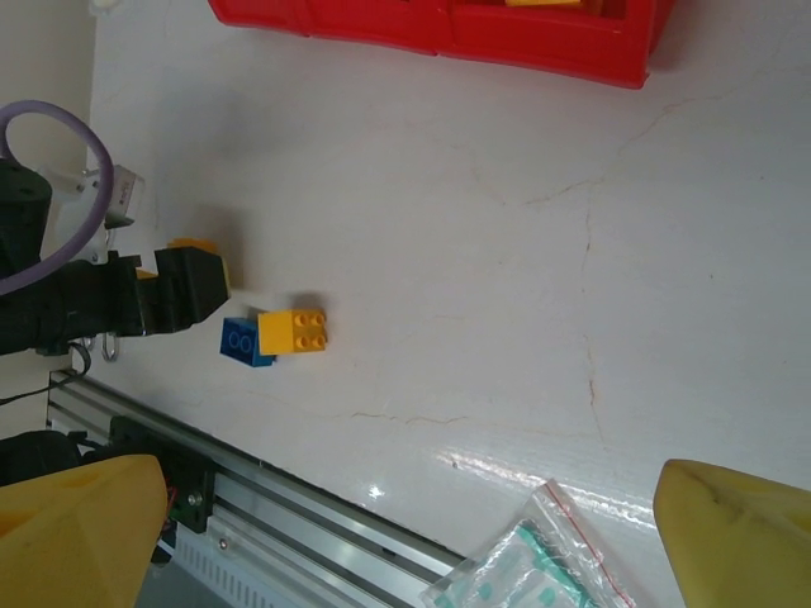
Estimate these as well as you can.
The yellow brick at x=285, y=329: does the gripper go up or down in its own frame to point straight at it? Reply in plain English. Move the gripper down.
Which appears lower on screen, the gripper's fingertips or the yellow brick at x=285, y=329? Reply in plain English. In the photo, the gripper's fingertips appear lower than the yellow brick at x=285, y=329.
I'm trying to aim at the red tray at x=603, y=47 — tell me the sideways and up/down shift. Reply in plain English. Roughly 3.5 inches right and 3.0 inches up.
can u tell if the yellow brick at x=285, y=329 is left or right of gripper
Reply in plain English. From what I can see, left.
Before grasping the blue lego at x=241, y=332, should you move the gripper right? No
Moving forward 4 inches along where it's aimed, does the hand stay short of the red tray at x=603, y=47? Yes
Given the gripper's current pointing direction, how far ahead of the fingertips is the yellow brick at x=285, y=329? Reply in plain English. Approximately 9.6 inches.
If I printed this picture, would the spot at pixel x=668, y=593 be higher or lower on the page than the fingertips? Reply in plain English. The spot at pixel x=668, y=593 is lower in the picture.
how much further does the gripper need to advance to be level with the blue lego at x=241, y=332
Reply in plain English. Still 11.2 inches.
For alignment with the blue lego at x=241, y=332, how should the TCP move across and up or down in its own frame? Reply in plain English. Move 5.4 inches left and 5.2 inches down.
